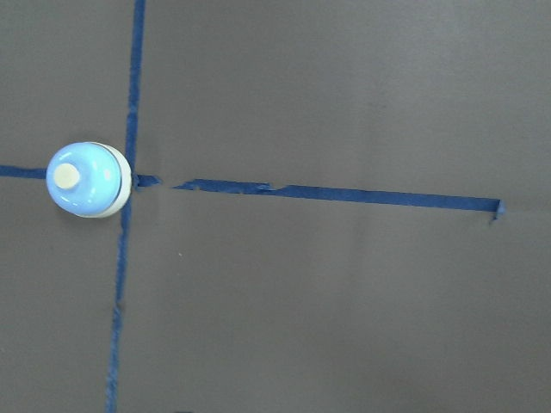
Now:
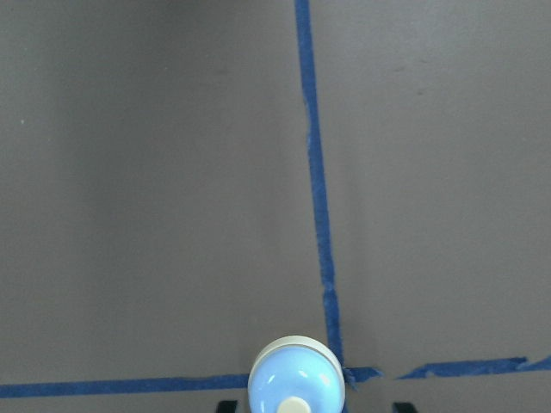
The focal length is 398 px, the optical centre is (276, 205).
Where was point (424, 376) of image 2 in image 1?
[192, 188]
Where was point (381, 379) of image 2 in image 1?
[160, 186]
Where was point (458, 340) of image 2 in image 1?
[221, 163]
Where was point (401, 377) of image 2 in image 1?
[174, 186]
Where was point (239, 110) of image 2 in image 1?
out of view
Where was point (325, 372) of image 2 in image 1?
[102, 158]
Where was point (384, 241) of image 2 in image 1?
[180, 79]
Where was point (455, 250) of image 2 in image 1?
[232, 93]
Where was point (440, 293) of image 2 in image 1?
[214, 125]
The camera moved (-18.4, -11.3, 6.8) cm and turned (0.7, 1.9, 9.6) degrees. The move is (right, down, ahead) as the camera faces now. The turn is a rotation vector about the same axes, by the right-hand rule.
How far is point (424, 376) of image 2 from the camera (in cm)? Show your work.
Match in image 1: (192, 188)
Lens distortion: small
Without the rotation = (192, 188) rotated by (-0.7, -1.9, -9.6) degrees = (177, 208)
Shift in x = 177 - 424 = -247 px
Pixels from centre = 177 - 276 = -99 px
Depth = (focal length * move right - pixels from centre * move ahead) / shift = (398 * (-18.4) - (-99) * 6.8) / (-247) = (-7323.2 - (-673.2)) / (-247) = -6650 / (-247) = 26.9 cm
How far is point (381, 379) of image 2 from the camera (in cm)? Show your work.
Match in image 1: (160, 186)
Lens distortion: small
Without the rotation = (160, 186) rotated by (-0.7, -1.9, -9.6) degrees = (144, 212)
Shift in x = 144 - 381 = -237 px
Pixels from centre = 144 - 276 = -132 px
Depth = (focal length * move right - pixels from centre * move ahead) / shift = (398 * (-18.4) - (-132) * 6.8) / (-237) = (-7323.2 - (-897.6)) / (-237) = -6425.6 / (-237) = 27.1 cm
